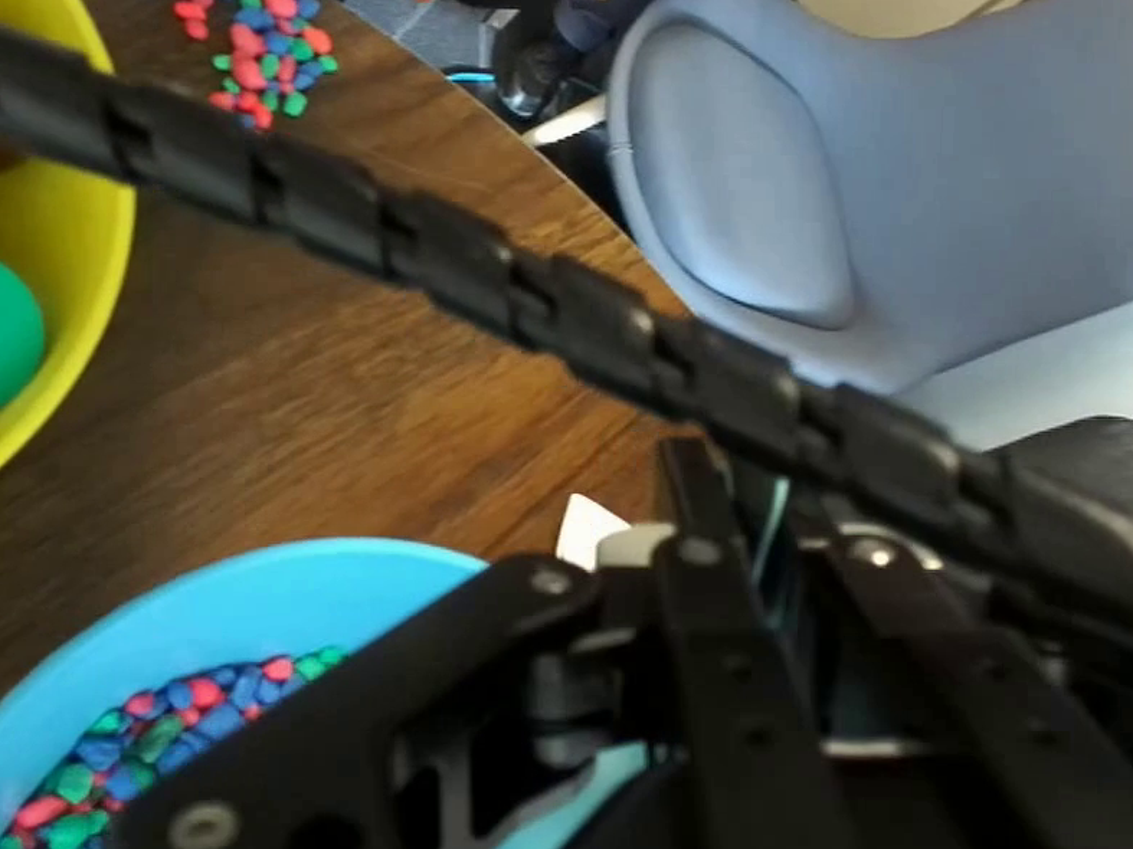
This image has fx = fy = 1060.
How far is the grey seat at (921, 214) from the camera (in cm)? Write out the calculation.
True size ~ 51.4 cm
Endpoints: (920, 379), (923, 36)
Size in pixels = sqrt((923 - 920)**2 + (379 - 36)**2) = 343 px
Distance = focal length * true size / size in pixels = 1060 * 51.4 / 343 = 158.8 cm
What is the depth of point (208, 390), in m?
0.273
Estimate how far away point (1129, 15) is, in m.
1.433
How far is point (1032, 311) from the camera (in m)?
1.548
